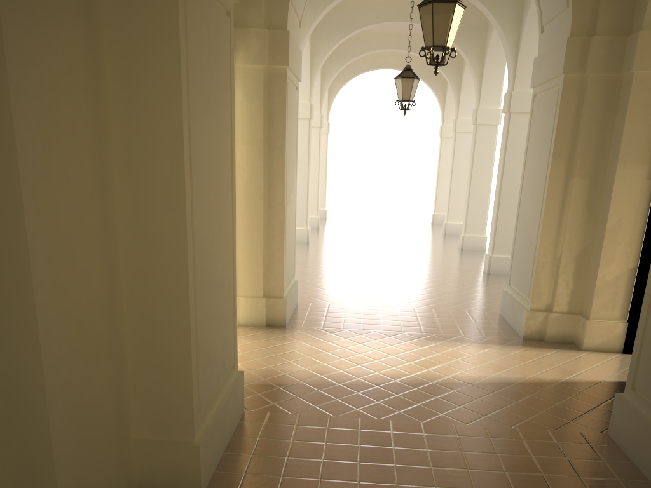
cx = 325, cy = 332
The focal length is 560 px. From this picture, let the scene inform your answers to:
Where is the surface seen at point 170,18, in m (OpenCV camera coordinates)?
(-0.90, -1.81, 3.21)

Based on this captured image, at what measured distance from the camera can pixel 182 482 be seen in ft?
13.3

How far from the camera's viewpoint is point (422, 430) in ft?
17.2

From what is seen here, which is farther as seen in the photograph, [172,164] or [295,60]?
[295,60]

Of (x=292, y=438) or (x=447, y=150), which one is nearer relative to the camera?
(x=292, y=438)

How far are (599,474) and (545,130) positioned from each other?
5.21 meters

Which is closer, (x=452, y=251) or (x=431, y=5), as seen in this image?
(x=431, y=5)

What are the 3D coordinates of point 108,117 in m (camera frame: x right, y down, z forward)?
(-1.31, -1.30, 3.37)

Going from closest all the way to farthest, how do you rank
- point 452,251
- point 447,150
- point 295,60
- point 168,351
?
point 168,351, point 295,60, point 452,251, point 447,150

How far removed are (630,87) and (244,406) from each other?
6028 millimetres

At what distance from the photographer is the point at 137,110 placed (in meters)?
3.37

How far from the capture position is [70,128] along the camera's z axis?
2.94 m

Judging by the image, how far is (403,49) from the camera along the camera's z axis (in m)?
18.8

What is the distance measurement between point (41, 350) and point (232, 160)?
2.53 metres

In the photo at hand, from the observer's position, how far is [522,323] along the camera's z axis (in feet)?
27.1

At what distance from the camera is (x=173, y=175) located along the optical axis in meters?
3.47

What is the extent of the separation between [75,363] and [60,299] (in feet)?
1.32

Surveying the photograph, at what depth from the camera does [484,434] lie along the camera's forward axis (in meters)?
5.19

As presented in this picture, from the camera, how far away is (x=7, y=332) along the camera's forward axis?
2.77 m

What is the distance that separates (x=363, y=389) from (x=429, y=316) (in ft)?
11.3

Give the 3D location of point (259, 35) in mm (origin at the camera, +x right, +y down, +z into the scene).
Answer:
(-848, -3826, 7171)

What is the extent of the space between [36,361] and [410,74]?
9.50m

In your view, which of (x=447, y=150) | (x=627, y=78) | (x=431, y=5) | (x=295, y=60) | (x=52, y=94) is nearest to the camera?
(x=52, y=94)
